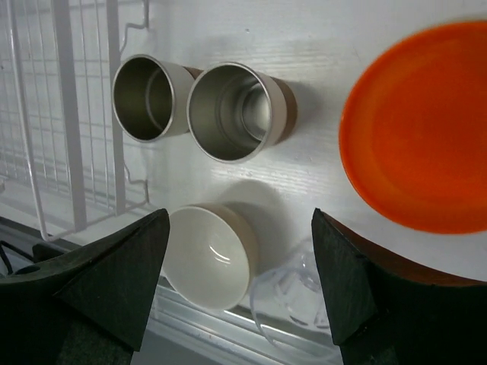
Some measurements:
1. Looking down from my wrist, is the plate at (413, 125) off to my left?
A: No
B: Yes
A
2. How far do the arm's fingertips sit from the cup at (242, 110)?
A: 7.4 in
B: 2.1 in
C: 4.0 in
A
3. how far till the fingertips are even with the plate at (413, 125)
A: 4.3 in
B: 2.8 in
A
